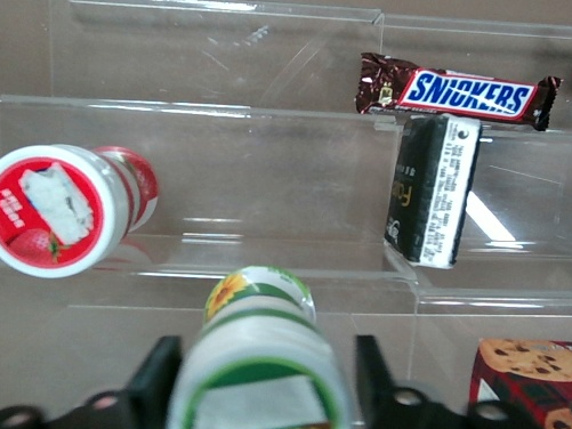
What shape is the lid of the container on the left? The lid is round.
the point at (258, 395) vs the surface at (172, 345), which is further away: The surface at (172, 345).
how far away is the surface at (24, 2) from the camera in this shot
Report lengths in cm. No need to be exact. 32 cm.
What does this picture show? A robot's wrist camera or hand-held gripper looks at a clear plastic rack holding a Snickers bar, a black box and a red-and-white container, with a green-and-white container near the black gripper fingers and a cookie package in the corner.
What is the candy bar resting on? It is resting on a clear plastic rack with stepped levels.
